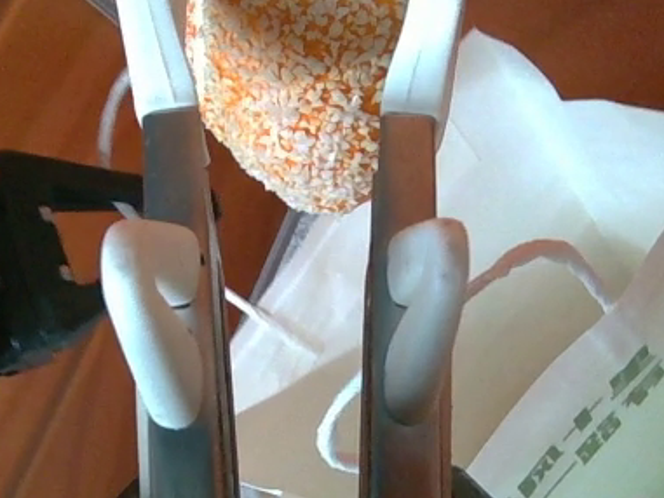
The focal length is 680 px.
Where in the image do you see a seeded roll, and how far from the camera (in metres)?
[305, 26], 0.115 metres

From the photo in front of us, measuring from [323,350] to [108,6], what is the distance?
0.444m

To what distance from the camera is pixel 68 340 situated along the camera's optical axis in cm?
21.4

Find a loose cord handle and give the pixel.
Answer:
(328, 432)

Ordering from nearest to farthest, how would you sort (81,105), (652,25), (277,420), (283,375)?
1. (277,420)
2. (283,375)
3. (652,25)
4. (81,105)

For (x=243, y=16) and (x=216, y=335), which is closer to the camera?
(x=216, y=335)

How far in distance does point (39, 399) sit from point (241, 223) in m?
0.280

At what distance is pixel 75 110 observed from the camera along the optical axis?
604 millimetres

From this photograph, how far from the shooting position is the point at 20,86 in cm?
56.6

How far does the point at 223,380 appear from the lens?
3.22 inches

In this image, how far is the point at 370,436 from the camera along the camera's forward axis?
0.080 metres

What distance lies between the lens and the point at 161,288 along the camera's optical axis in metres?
0.076

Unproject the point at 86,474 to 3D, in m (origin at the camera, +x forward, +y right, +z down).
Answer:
(0.636, -0.239, 0.220)

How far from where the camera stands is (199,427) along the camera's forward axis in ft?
0.254

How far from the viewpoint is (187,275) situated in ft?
0.260

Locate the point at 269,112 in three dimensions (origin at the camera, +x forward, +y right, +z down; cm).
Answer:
(12.2, -1.1, -2.4)

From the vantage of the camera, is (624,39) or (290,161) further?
(624,39)

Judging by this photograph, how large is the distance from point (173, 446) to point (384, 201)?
0.040 meters
